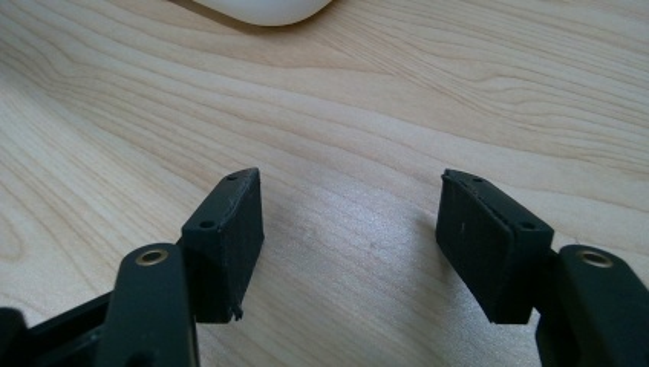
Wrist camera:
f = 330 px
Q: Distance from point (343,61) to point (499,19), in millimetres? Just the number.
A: 83
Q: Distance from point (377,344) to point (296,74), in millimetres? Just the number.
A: 107
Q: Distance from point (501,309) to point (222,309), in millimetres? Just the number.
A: 54
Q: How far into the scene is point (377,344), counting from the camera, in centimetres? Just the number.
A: 9.1
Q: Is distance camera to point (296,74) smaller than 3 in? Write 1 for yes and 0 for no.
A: 0
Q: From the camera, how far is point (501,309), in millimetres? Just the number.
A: 65
